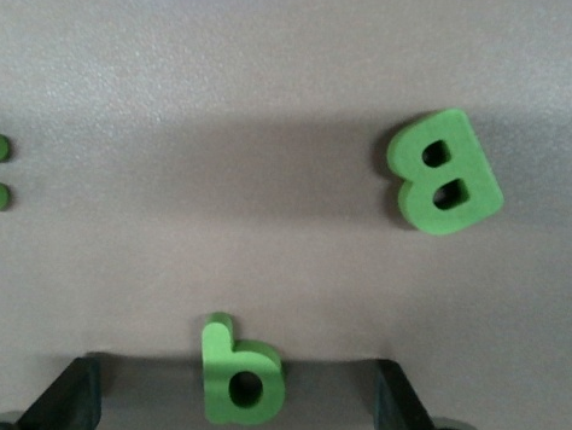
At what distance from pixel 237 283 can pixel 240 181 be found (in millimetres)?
31

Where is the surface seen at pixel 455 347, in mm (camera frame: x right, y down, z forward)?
(51, 40, 145)

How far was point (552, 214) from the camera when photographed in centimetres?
13.8

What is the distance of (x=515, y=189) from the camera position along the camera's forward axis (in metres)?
0.14

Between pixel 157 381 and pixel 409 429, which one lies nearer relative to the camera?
pixel 409 429

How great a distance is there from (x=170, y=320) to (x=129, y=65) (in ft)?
0.25

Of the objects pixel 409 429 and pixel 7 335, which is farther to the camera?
pixel 7 335

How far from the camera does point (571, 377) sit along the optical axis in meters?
0.15

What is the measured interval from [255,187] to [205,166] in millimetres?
16

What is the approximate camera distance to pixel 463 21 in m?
0.13

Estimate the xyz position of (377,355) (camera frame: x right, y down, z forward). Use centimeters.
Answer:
(2.8, 4.3, 14.5)

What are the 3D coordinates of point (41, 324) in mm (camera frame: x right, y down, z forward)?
(-76, 34, 143)

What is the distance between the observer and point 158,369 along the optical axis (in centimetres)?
14.6

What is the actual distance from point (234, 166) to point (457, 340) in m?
0.09

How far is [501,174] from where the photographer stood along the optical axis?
0.444 ft

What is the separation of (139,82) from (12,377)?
0.334 ft

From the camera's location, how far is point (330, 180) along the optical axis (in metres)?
0.14

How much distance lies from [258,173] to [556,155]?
0.278 ft

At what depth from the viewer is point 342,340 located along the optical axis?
14.4 centimetres

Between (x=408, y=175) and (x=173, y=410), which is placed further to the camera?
(x=173, y=410)

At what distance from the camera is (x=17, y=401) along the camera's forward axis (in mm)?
148
